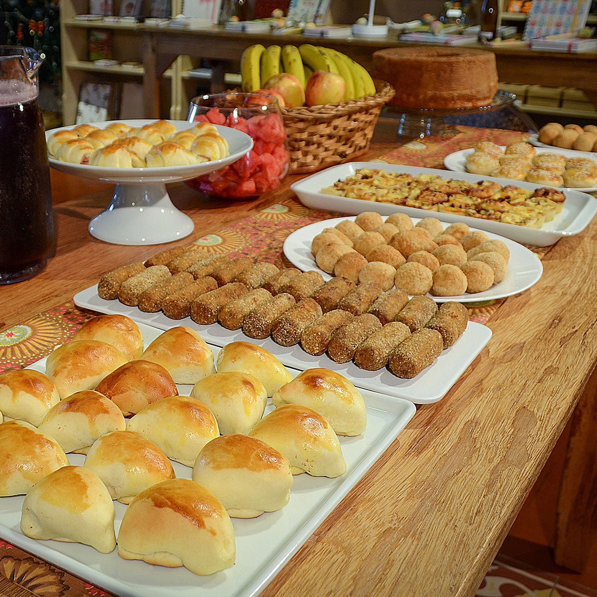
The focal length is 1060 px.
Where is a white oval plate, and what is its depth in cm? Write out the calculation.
Position in the image: (505, 288)
Endpoints: (286, 244), (541, 275)
Apparent size = sqrt((541 - 286)^2 + (275 - 244)^2) = 257 px
True size ≈ 28.1 cm
Depth = focal length * true size / apparent size = 1060 * 28.1 / 257 = 115.9 cm
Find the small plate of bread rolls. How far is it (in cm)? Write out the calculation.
Position in the image: (414, 256)
Endpoints: (286, 241), (541, 271)
Apparent size = sqrt((541 - 286)^2 + (271 - 241)^2) = 257 px
True size ≈ 27.7 cm
Depth = focal length * true size / apparent size = 1060 * 27.7 / 257 = 114.2 cm
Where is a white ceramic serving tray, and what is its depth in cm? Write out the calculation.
Position in the image: (300, 359)
Endpoints: (77, 305), (459, 375)
Apparent size = sqrt((459 - 77)^2 + (375 - 305)^2) = 388 px
True size ≈ 34.4 cm
Depth = focal length * true size / apparent size = 1060 * 34.4 / 388 = 94.0 cm
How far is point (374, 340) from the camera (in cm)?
93.6
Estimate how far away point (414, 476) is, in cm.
81.1
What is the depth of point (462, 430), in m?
0.87
